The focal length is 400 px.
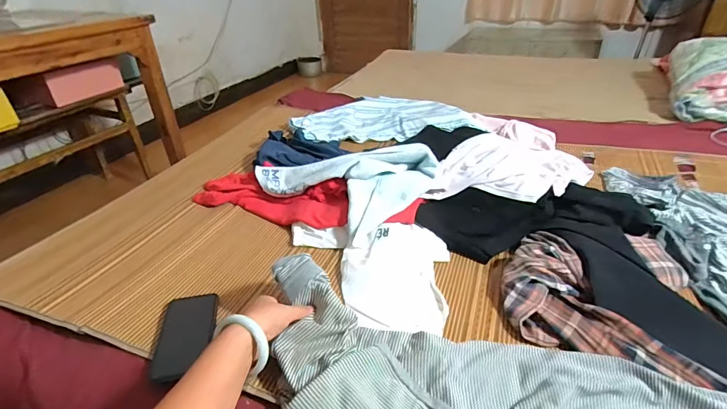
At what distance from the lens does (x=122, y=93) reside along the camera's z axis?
1.536 metres

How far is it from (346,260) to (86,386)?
417 millimetres

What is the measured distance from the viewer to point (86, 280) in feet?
2.256

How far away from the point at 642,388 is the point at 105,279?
0.832 meters

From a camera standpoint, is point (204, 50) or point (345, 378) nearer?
point (345, 378)

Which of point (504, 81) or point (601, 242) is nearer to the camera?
point (601, 242)

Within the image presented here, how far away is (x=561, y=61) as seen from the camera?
6.856 feet

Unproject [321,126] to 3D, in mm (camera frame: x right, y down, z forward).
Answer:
(-131, -243, 1243)

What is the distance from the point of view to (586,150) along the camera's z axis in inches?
44.80

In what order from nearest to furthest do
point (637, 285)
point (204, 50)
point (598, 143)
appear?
point (637, 285) → point (598, 143) → point (204, 50)

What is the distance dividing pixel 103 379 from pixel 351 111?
98.0 cm

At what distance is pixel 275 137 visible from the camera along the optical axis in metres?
1.100

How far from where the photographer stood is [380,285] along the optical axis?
2.128 ft

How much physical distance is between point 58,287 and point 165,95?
1.044 metres

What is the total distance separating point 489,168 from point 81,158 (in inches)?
71.04

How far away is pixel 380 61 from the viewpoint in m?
2.070

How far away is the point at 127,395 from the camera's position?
20.77 inches

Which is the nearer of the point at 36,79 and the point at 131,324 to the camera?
the point at 131,324

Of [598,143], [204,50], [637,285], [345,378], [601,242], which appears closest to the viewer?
[345,378]

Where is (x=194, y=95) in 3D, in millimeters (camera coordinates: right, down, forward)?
(-1006, -651, 2363)

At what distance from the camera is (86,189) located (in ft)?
5.826

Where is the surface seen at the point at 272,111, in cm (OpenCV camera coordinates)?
(-31.5, -32.2, 137.3)

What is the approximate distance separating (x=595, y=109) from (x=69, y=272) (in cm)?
161.4
